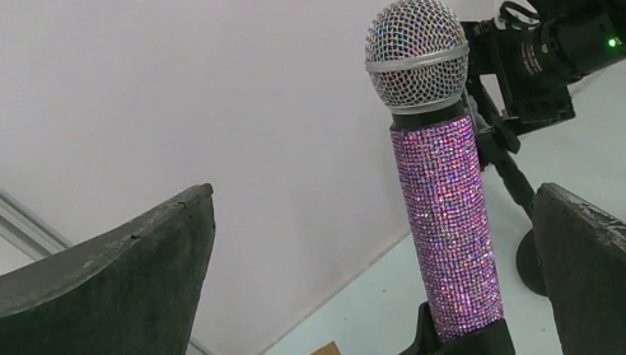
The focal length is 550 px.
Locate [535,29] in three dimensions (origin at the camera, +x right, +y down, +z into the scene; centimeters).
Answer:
(18.1, -12.0, 42.0)

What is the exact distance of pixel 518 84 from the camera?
447 millimetres

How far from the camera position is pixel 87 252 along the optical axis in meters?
0.103

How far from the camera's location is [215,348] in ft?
2.891

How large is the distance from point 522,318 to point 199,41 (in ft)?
1.682

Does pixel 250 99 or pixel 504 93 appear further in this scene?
pixel 250 99

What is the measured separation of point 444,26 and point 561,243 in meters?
0.144

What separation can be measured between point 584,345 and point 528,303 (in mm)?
566

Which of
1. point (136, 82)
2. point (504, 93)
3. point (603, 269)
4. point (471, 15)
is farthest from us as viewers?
point (471, 15)

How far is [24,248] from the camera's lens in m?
0.718

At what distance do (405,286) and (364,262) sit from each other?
11.5cm

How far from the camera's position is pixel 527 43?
42.9cm

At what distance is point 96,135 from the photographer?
714 mm

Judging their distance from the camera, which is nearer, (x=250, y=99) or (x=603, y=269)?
(x=603, y=269)

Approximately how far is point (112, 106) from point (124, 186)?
0.357ft

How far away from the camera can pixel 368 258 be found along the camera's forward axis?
88.1cm

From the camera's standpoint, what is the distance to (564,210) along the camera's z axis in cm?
11.9

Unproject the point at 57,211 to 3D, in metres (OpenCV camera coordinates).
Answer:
(-0.321, 0.041, 0.743)

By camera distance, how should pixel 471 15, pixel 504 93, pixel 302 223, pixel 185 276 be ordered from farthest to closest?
pixel 302 223
pixel 471 15
pixel 504 93
pixel 185 276

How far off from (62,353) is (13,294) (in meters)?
0.011

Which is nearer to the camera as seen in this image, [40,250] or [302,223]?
[40,250]

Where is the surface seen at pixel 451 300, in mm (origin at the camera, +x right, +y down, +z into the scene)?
(70, 62, 277)

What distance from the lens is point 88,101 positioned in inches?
27.39
